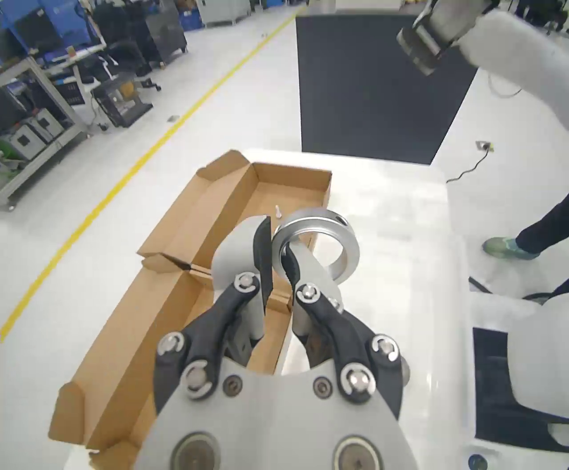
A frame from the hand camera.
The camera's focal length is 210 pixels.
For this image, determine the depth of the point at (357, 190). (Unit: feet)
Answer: That's 2 feet.
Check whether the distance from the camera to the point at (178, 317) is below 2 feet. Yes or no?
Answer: Yes
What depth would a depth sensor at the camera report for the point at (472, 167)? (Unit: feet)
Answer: I'd say 5 feet.
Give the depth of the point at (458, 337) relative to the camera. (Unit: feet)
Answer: The camera is 1 foot from the point at (458, 337).
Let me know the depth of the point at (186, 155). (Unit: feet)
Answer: About 6 feet.
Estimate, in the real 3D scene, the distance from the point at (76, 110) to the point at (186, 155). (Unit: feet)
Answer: Approximately 6 feet.
